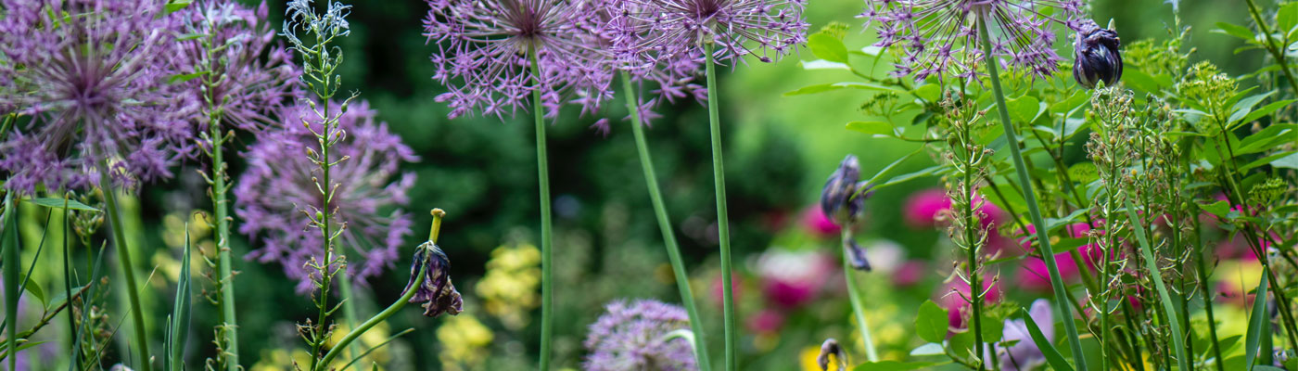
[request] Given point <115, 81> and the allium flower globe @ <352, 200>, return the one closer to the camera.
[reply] point <115, 81>
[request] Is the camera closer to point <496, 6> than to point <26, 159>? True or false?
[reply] False
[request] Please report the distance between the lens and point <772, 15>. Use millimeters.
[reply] 728
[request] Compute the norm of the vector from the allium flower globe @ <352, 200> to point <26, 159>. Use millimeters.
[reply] 395
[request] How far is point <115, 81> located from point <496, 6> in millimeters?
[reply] 240
